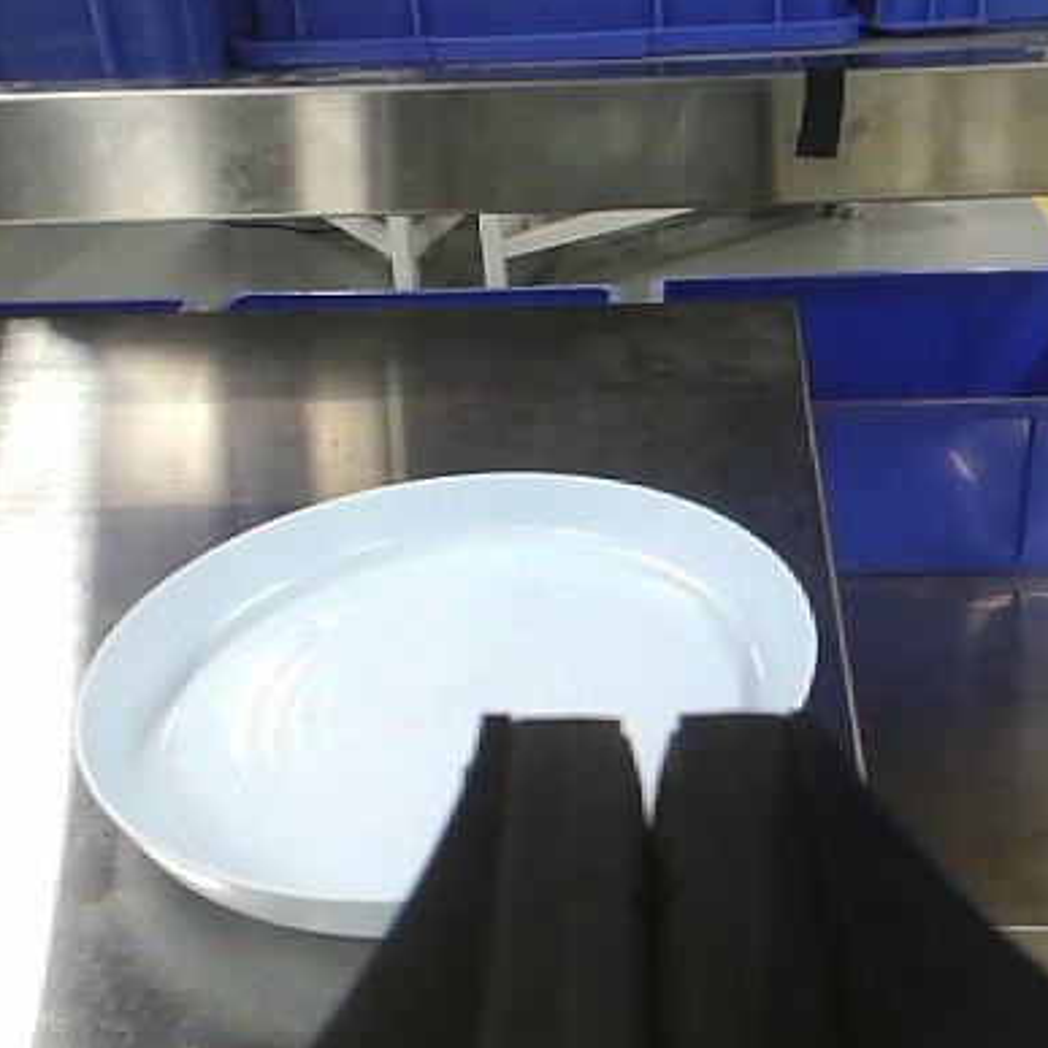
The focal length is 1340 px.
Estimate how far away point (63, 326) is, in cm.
62.9
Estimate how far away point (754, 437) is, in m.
0.50
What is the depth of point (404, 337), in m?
0.60
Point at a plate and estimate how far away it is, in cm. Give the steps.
Pixel: (277, 713)
Endpoints: (127, 830), (722, 518)
Apparent span = √((722 − 127)² + (830 − 518)²) = 672 px
Physical span ≈ 18.1 cm
Distance from the camera = focal length × physical span ÷ apparent span = 1340 × 18.1 ÷ 672 = 36.1 cm
